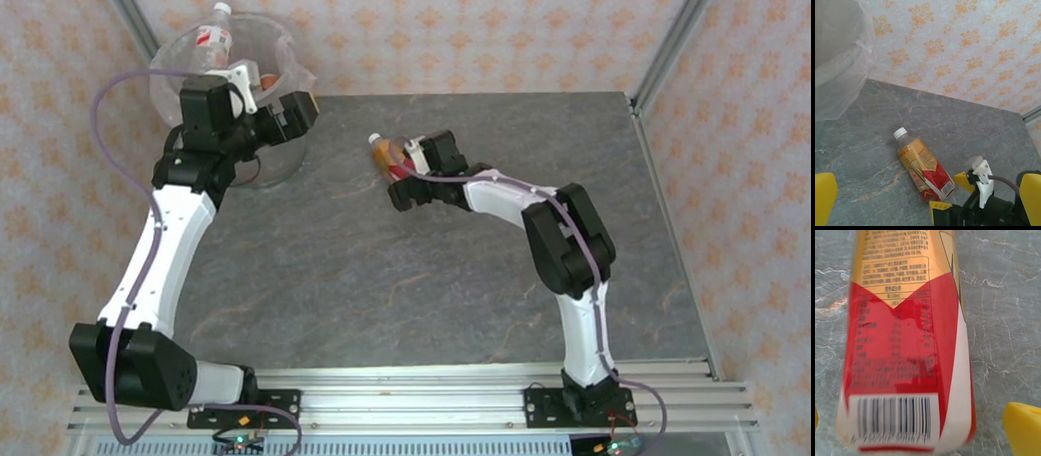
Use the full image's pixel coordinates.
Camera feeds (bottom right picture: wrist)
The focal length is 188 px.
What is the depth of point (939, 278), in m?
0.084
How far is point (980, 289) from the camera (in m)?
0.148
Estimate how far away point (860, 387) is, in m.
0.072
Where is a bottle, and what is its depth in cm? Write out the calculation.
Location: (907, 347)
Endpoints: (847, 341), (967, 341)
Apparent size = 967 − 847 = 120 px
Actual size ≈ 5.2 cm
Depth = focal length × actual size / apparent size = 188 × 5.2 / 120 = 8.1 cm
